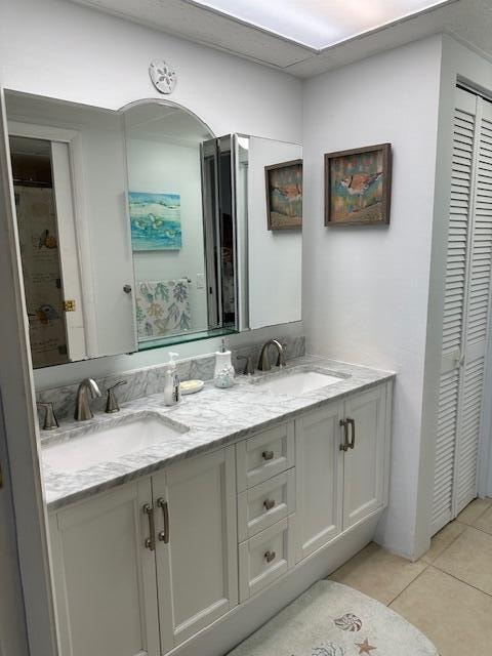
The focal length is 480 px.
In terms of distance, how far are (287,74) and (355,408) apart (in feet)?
5.32

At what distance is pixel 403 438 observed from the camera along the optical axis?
2240 millimetres

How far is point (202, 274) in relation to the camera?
2055 millimetres

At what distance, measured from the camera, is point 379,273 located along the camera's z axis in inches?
87.8

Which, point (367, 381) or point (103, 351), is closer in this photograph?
point (103, 351)

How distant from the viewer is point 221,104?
207cm

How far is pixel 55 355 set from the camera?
165cm

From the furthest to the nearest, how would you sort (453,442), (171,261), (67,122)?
1. (453,442)
2. (171,261)
3. (67,122)

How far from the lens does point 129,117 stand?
1.77 meters

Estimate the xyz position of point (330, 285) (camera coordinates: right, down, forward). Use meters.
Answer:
(0.43, -0.22, 2.44)

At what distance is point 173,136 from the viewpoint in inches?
75.2

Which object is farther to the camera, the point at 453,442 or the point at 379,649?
the point at 453,442

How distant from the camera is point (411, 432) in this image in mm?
2209

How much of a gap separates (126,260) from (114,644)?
124 cm

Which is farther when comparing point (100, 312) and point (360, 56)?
point (360, 56)

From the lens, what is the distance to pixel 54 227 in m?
1.60

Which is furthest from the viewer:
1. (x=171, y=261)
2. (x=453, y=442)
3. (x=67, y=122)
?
(x=453, y=442)

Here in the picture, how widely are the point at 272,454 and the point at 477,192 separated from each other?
1592mm

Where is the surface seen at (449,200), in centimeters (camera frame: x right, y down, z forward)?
(89, -56, 208)

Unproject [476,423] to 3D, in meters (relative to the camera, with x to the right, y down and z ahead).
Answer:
(1.29, 0.54, 2.68)

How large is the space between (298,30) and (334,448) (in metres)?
1.70

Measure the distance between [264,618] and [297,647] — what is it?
0.17 metres

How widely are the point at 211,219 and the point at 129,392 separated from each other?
31.7 inches
